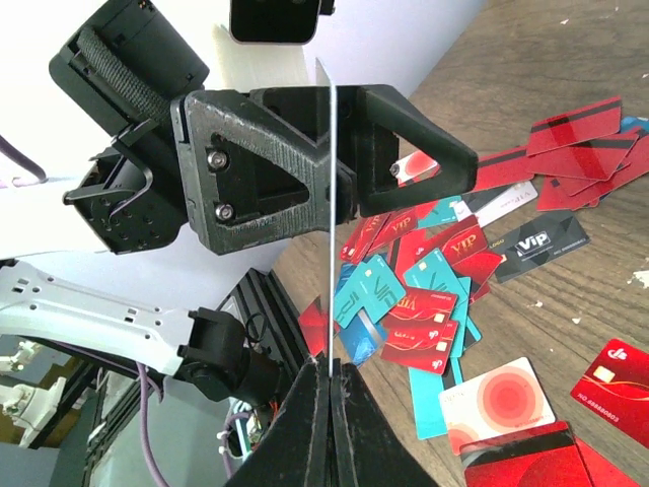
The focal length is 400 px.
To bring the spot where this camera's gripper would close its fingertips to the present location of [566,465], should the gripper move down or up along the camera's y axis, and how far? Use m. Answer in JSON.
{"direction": "down", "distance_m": 0.117}

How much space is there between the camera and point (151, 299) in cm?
75.5

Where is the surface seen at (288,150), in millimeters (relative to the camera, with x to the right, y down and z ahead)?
(-11, -30, 129)

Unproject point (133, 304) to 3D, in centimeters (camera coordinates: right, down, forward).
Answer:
(-21.0, 6.8, 43.6)

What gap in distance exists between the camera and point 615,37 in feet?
1.459

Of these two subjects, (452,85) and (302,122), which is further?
(452,85)

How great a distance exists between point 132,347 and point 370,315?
0.888ft

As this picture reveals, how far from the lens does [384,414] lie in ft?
1.264

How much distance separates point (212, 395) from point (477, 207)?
382mm

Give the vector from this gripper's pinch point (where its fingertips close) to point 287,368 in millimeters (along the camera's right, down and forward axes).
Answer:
(-49, 135, 438)

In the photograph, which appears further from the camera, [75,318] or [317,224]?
[75,318]

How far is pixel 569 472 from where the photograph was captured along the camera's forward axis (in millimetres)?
265

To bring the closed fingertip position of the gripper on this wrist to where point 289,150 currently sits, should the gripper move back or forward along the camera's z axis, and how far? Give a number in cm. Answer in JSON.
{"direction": "forward", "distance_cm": 3.3}

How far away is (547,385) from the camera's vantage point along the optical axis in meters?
0.305

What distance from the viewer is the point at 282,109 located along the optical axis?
0.582ft

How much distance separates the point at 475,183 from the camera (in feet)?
0.482

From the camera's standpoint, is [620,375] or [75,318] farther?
[75,318]

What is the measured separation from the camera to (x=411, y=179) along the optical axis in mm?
572

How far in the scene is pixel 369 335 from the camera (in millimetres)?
467

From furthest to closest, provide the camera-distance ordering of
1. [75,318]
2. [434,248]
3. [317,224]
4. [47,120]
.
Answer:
1. [47,120]
2. [434,248]
3. [75,318]
4. [317,224]

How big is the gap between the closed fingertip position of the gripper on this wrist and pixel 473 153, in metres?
0.098

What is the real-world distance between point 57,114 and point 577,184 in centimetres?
67.2

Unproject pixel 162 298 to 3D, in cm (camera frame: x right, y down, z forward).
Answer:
(-30.9, 10.7, 76.1)

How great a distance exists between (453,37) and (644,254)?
0.622 metres

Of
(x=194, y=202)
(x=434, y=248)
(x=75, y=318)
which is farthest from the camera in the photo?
(x=434, y=248)

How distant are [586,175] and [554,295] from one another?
0.127 metres

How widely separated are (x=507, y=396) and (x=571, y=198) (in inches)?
7.70
